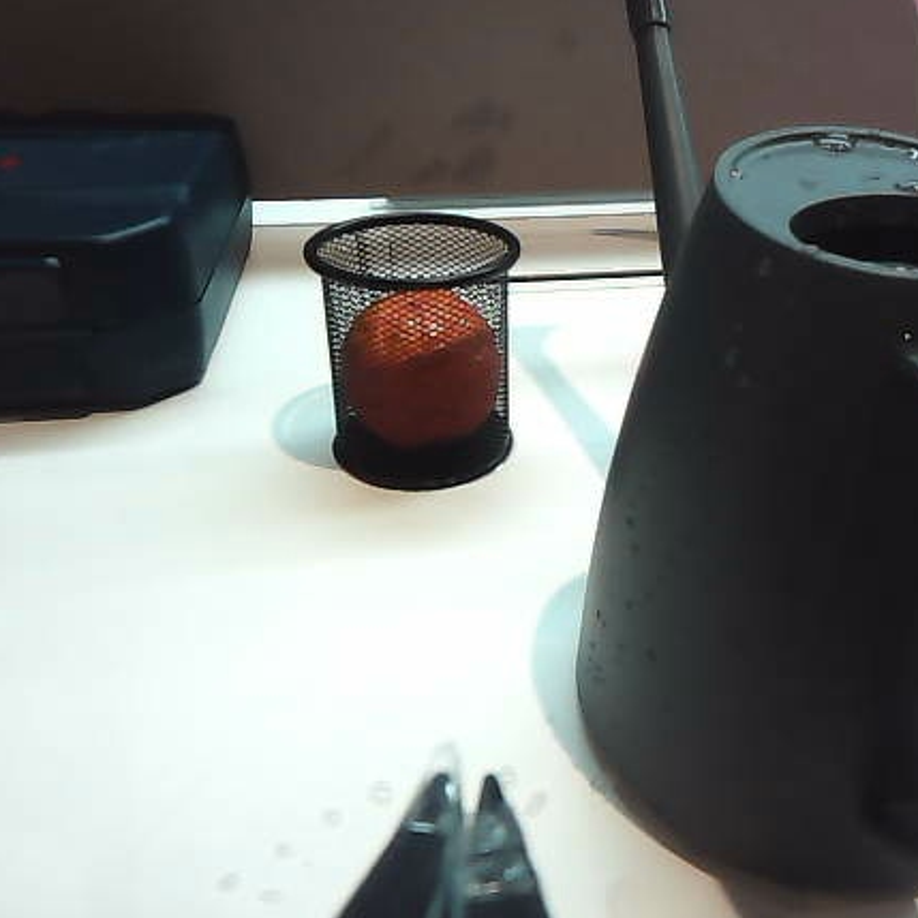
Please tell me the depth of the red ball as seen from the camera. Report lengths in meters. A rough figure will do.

Relative to the camera, the red ball sits at a depth of 0.39 m.

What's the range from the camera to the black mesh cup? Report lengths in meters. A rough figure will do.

The range from the camera to the black mesh cup is 0.38 m.

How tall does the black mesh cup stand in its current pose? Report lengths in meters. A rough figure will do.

The black mesh cup rises 0.09 m from the tabletop.

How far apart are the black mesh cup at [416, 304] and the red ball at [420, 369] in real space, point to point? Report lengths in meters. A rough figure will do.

Going straight from the black mesh cup at [416, 304] to the red ball at [420, 369] covers 0.03 m.

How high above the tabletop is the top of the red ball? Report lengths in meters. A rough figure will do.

Measured up from the tabletop, the highest point of the red ball is at 0.08 m.

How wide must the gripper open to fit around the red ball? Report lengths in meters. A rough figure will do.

The red ball has a width of 0.06 m.

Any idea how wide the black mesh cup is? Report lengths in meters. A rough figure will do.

Side to side, the width of the black mesh cup is about 0.07 m.

